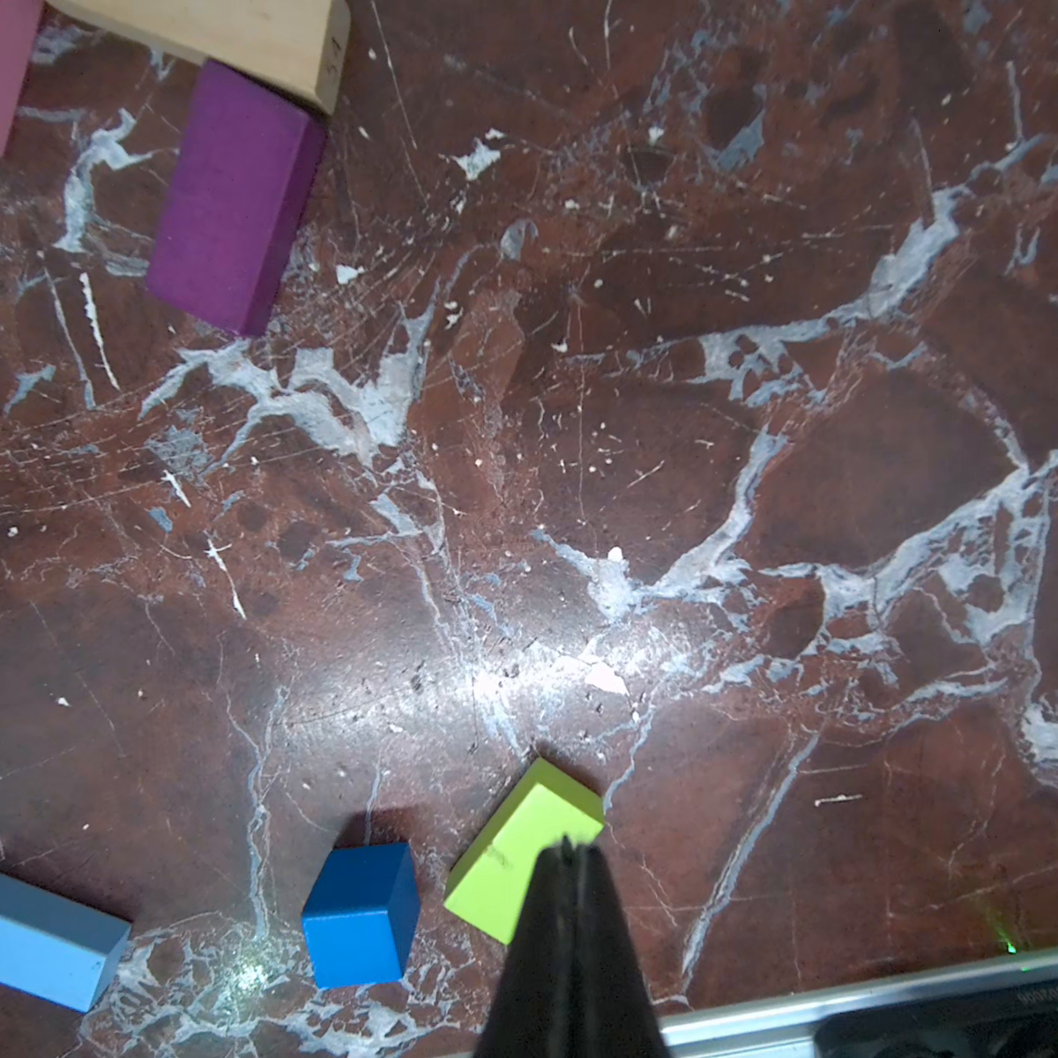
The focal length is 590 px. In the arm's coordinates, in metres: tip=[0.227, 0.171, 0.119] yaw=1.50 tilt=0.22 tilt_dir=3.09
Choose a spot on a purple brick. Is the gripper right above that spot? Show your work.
Purple brick: pixel (253, 145)
Where the gripper would land: (576, 599)
Gap right in the picture: about -0.089 m
Gap up in the picture: about 0.127 m
Picture right, in the arm's axes = (cos(yaw), sin(yaw)) = (cos(1.50), sin(1.50)) = (0.071, 0.997)
Picture up, in the arm's axes = (-sin(yaw), cos(yaw)) = (-0.997, 0.071)
Move = gap right * picture right + gap up * picture up = -0.089 * (0.071, 0.997) + 0.127 * (-0.997, 0.071) = (-0.133, -0.080) m
Goal = tip + move = (0.227, 0.171) + (-0.133, -0.080) = (0.094, 0.091) m
Length of the move = sqrt((-0.133)^2 + (-0.080)^2) = 0.155 m
Lined up (within 0.02 m)? 0.155 >= 0.02, so no
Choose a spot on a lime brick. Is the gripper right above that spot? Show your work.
Lime brick: pixel (547, 809)
Where the gripper would land: (576, 599)
Gap right in the picture: about -0.009 m
Gap up in the picture: about -0.068 m
Picture right, in the arm's axes = (cos(yaw), sin(yaw)) = (cos(1.50), sin(1.50)) = (0.071, 0.997)
Picture up, in the arm's axes = (-sin(yaw), cos(yaw)) = (-0.997, 0.071)
Move = gap right * picture right + gap up * picture up = -0.009 * (0.071, 0.997) + (-0.068) * (-0.997, 0.071) = (0.067, -0.014) m
Goal = tip + move = (0.227, 0.171) + (0.067, -0.014) = (0.294, 0.157) m
Length of the move = sqrt(0.067^2 + (-0.014)^2) = 0.068 m
Lined up (within 0.02 m)? 0.068 >= 0.02, so no
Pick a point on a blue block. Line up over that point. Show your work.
Blue block: pixel (35, 942)
Where the gripper would land: (576, 599)
Gap right in the picture: about -0.199 m
Gap up in the picture: about -0.120 m
Picture right, in the arm's axes = (cos(yaw), sin(yaw)) = (cos(1.50), sin(1.50)) = (0.071, 0.997)
Picture up, in the arm's axes = (-sin(yaw), cos(yaw)) = (-0.997, 0.071)
Move = gap right * picture right + gap up * picture up = -0.199 * (0.071, 0.997) + (-0.120) * (-0.997, 0.071) = (0.106, -0.207) m
Goal = tip + move = (0.227, 0.171) + (0.106, -0.207) = (0.333, -0.036) m
Length of the move = sqrt(0.106^2 + (-0.207)^2) = 0.233 m
Lined up before the move (within 0.02 m)? 0.233 >= 0.02, so no
